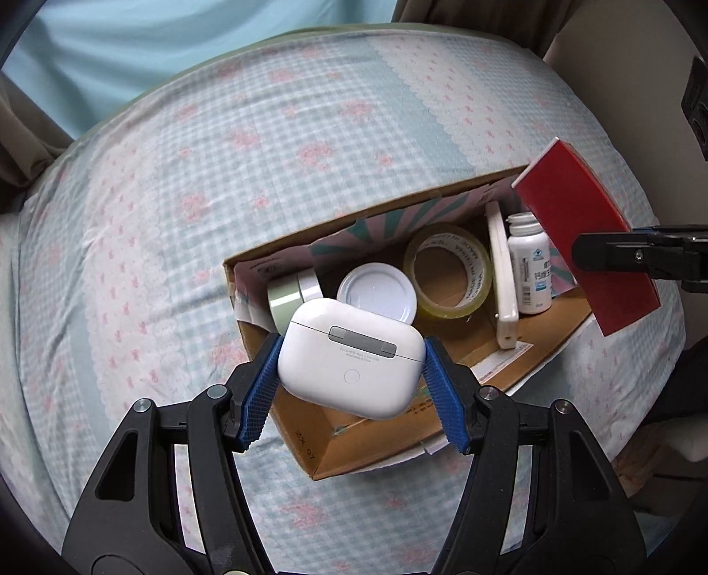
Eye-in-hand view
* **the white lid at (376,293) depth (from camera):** 22.9 centimeters
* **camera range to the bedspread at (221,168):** 32.3 centimeters
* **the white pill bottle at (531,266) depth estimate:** 23.8 centimeters
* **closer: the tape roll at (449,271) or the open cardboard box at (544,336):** the open cardboard box
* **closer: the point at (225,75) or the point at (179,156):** the point at (179,156)
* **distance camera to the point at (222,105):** 35.7 centimeters
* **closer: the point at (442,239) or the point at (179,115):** the point at (442,239)
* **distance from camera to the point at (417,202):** 21.7 centimeters
